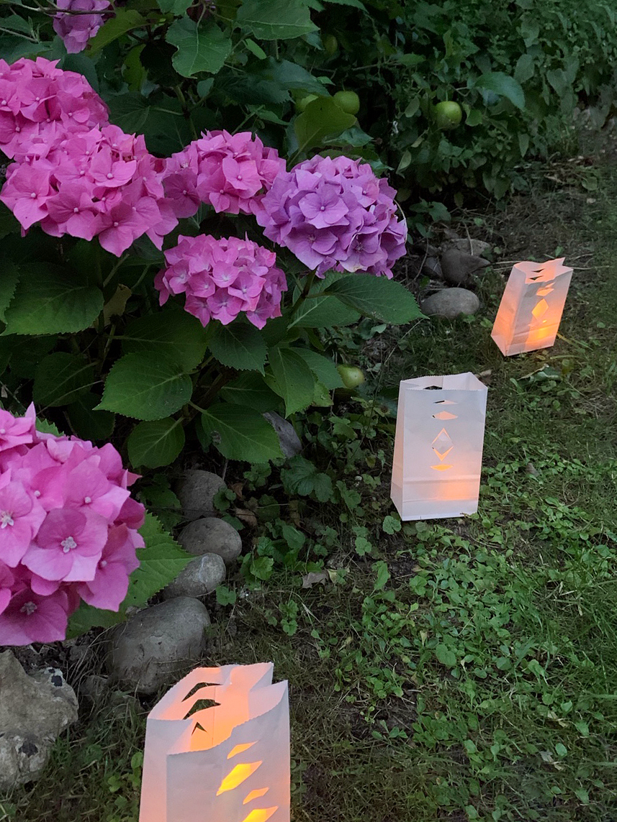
From one end to the other, the glowing paper lantern seen at [438, 446] is roughly 0.23 m.
From one end to the other, the gray stone seen at [157, 644] is roughly 0.16 m.
Measured across, the hydrangea flower cluster seen at [335, 216] comes to 0.19 m.
To fit around the glowing paper lantern seen at [438, 446], the fingers should spread 0.14 m.
In the comparison between the hydrangea flower cluster seen at [335, 216] and the glowing paper lantern seen at [438, 446], the closer to the camera is the hydrangea flower cluster.
distance from the hydrangea flower cluster seen at [335, 216] to the green leaf seen at [376, 298] is roughly 0.18 m
